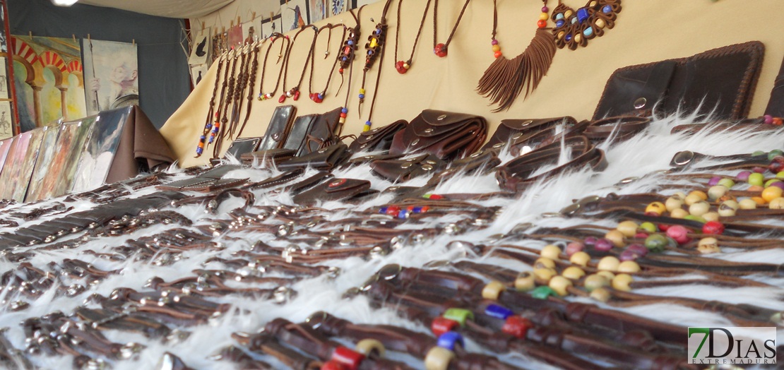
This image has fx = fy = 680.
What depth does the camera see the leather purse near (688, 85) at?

79.3cm

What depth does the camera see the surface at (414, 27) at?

118.9cm

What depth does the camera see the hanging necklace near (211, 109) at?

164.1cm

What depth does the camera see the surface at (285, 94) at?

143.5cm

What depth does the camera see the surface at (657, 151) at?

68.2cm

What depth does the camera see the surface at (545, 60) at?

96.2cm

